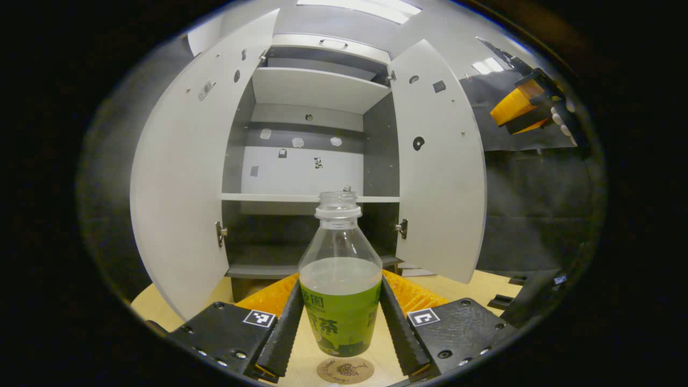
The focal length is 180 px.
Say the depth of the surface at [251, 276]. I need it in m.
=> 0.307
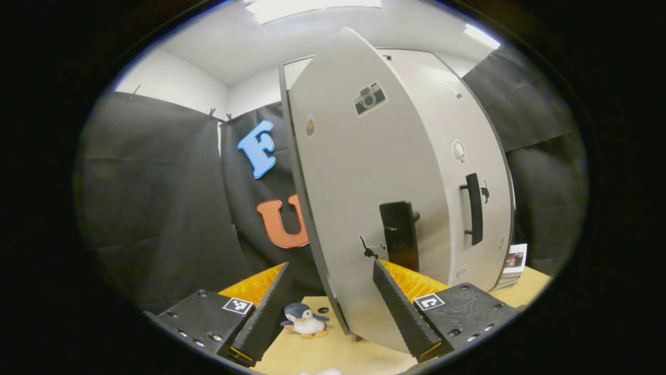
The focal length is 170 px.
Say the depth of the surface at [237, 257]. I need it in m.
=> 0.729
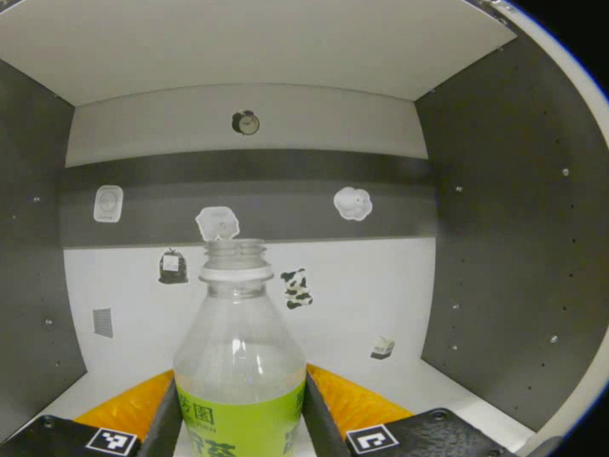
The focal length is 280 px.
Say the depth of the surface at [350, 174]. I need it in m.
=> 0.311
